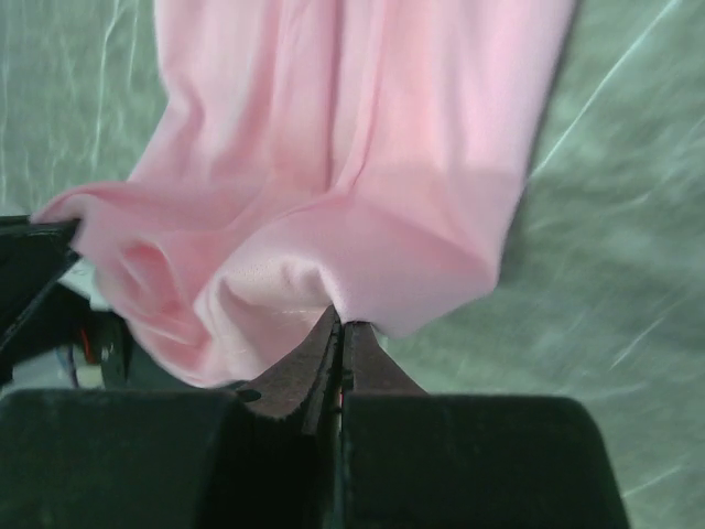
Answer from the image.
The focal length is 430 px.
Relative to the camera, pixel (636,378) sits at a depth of 0.184 meters.
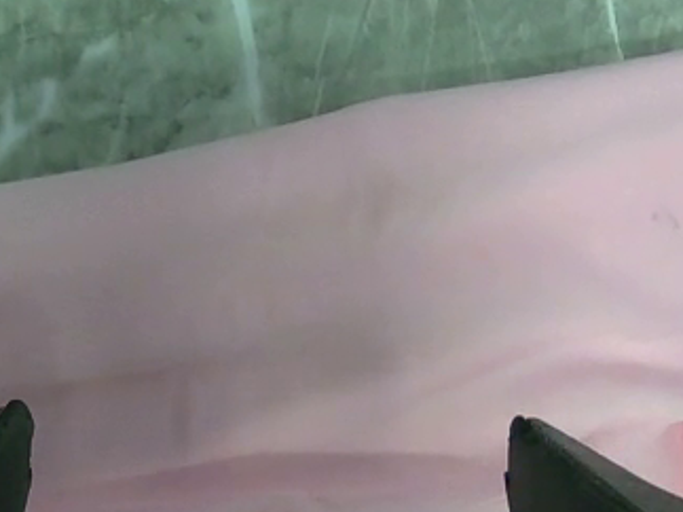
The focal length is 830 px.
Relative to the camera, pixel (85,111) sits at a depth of 0.172 meters.
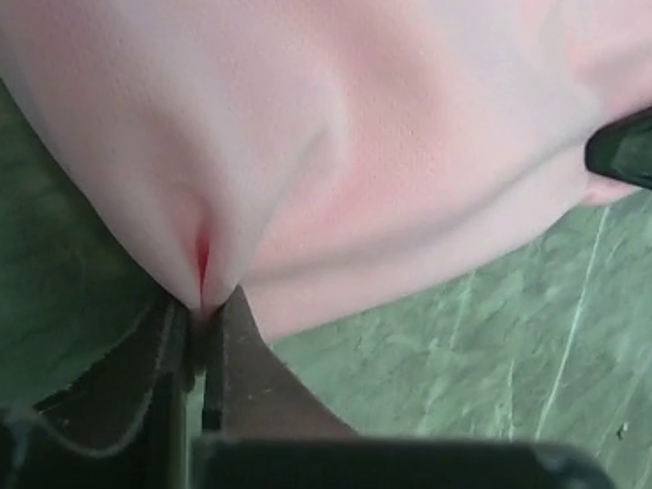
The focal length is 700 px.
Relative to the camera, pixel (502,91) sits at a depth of 0.187 meters.
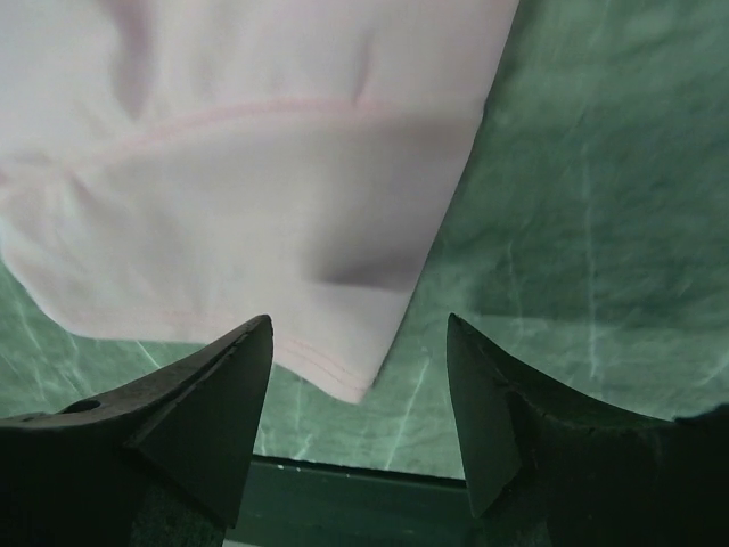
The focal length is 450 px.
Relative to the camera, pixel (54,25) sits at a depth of 0.131 meters.
